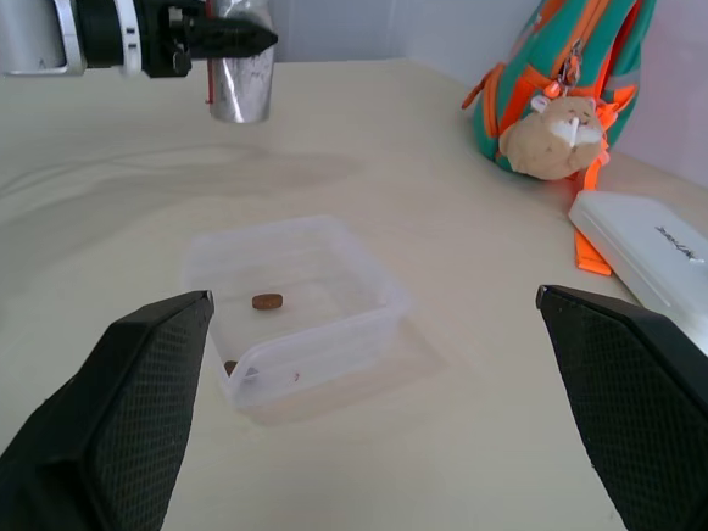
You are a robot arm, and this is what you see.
the spot at (152, 397) vs the spot at (199, 249) farther = spot at (199, 249)
farther from viewpoint the spot at (585, 266) vs the spot at (260, 370) = spot at (585, 266)
Euclidean distance the spot at (261, 369) to the spot at (533, 146) (meters) = 0.34
camera range to the spot at (100, 65) (meters) = 0.31
the spot at (261, 369) camera range (meters) = 0.23
camera range to the spot at (533, 146) (meters) = 0.44
distance from the spot at (199, 249) to the spot at (100, 65) (meters) = 0.15
